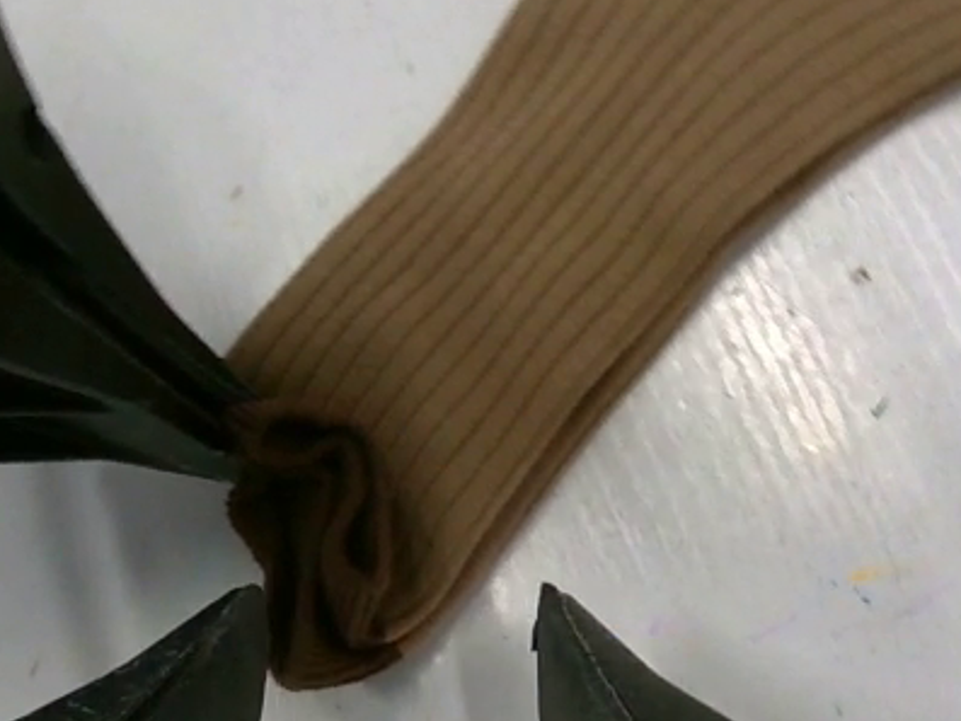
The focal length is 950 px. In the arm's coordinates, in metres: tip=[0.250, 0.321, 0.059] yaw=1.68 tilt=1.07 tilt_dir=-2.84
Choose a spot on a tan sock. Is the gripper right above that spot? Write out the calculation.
Tan sock: pixel (678, 68)
Going straight down, the gripper lands at: (489, 626)
Offset right in the picture ≈ 0.043 m
Offset up in the picture ≈ 0.113 m
Picture right, in the arm's axes = (cos(yaw), sin(yaw)) = (cos(1.68), sin(1.68)) = (-0.109, 0.994)
Picture up, in the arm's axes = (-sin(yaw), cos(yaw)) = (-0.994, -0.109)
Move = offset right × picture right + offset up × picture up = 0.043 × (-0.109, 0.994) + 0.113 × (-0.994, -0.109) = (-0.117, 0.030) m
Target = tip + move = (0.250, 0.321) + (-0.117, 0.030) = (0.133, 0.351) m
Length of the move = √((-0.117)² + 0.030²) = 0.121 m
Lined up (within 0.02 m)? 0.121 ≥ 0.02, so no
